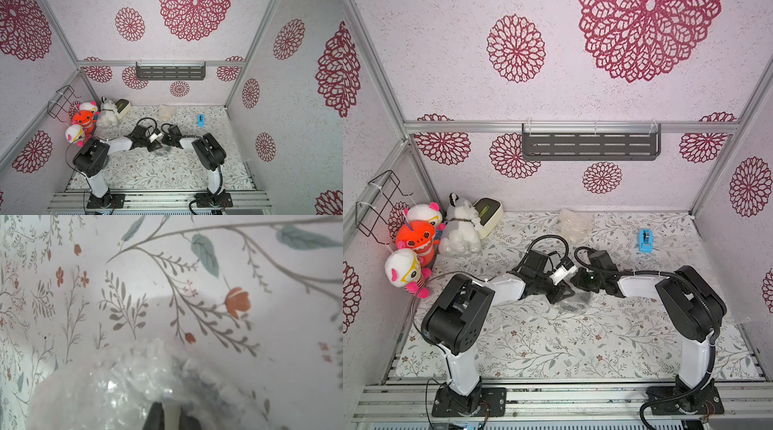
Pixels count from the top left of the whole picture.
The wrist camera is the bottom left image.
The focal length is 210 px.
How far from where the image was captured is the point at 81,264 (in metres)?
0.174

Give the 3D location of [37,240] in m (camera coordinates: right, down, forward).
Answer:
(-0.150, -0.086, 0.231)

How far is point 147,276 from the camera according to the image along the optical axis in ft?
0.419

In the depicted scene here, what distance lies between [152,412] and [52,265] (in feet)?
0.611

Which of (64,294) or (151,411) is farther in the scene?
(64,294)

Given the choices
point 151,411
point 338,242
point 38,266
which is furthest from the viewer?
point 38,266

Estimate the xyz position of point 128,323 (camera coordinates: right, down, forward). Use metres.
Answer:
(-0.029, 0.000, 0.143)

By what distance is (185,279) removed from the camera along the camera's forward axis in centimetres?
11.0

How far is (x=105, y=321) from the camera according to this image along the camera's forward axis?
0.522 feet

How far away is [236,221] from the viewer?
0.295 feet

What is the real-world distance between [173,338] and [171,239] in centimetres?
5.0

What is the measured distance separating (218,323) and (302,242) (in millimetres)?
46

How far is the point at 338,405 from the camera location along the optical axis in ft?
0.251

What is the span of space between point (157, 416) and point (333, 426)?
0.203 ft

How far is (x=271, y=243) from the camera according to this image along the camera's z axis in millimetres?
82

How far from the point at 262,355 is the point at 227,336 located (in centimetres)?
1.6

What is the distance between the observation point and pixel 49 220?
8.14 inches

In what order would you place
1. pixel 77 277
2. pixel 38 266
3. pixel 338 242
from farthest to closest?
pixel 38 266, pixel 77 277, pixel 338 242

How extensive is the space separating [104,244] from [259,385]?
5.12 inches

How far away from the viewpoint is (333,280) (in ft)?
0.236

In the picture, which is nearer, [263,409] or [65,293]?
[263,409]

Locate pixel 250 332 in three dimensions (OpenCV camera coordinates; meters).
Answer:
(0.034, 0.003, 0.092)

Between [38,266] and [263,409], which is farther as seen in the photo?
[38,266]
